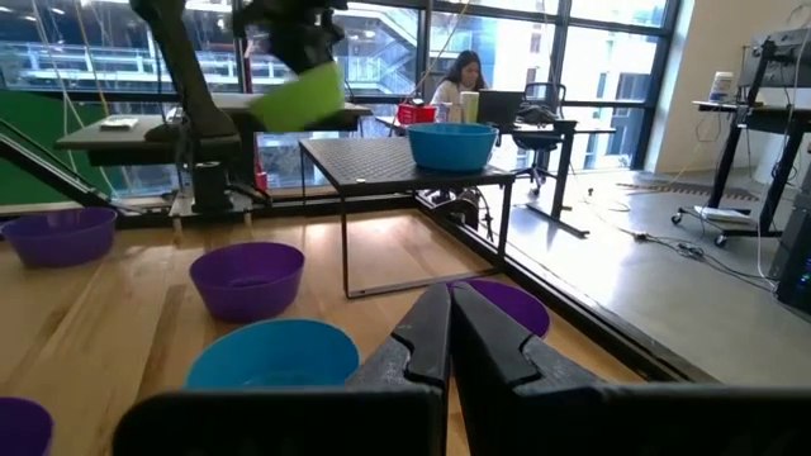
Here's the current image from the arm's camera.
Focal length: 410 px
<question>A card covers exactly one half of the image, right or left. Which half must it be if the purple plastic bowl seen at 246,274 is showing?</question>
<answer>right</answer>
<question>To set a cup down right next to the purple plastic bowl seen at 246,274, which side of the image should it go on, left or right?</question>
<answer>left</answer>
